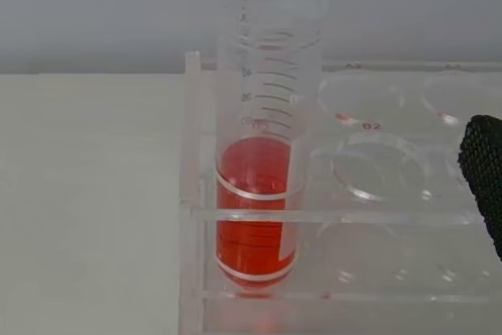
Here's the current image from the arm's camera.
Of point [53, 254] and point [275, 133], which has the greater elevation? Point [275, 133] is higher.
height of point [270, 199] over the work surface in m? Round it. Its height is 0.07 m.
